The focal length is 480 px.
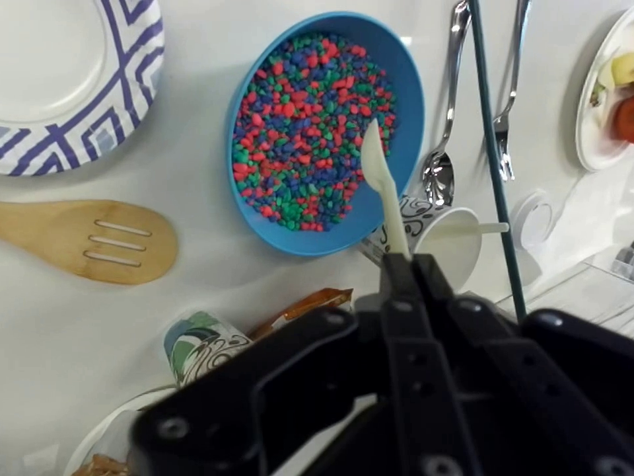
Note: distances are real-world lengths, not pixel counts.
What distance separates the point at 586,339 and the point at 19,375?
1.201 ft

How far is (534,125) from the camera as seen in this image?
23.47 inches

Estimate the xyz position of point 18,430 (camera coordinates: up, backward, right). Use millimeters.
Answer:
(-143, -359, -221)

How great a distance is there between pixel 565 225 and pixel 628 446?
2.447 ft

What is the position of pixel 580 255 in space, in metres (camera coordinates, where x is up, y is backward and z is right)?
(-0.029, -0.810, 0.441)

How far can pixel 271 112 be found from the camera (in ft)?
1.100

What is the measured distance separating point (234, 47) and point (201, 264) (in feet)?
0.553

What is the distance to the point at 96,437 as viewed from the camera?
384 mm

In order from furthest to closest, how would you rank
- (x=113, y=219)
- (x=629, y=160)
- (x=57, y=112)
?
1. (x=629, y=160)
2. (x=113, y=219)
3. (x=57, y=112)

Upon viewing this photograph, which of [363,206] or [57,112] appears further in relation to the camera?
[363,206]

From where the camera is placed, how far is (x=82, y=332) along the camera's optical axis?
1.179 ft

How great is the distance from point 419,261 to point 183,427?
0.101 meters

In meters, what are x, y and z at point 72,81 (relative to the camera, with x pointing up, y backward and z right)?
(0.095, -0.294, -0.147)

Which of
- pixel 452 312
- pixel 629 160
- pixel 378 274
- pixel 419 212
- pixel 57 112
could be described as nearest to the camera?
pixel 452 312

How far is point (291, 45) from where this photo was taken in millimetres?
322

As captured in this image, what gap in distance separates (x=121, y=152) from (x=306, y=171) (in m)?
0.137

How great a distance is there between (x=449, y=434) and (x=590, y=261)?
890 mm

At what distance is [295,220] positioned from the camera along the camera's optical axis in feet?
1.263

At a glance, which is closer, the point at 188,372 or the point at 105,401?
the point at 188,372

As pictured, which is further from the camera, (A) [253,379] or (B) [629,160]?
(B) [629,160]

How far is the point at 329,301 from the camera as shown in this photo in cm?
43.5

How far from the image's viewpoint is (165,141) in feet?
1.126

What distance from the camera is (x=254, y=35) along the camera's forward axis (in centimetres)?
35.2
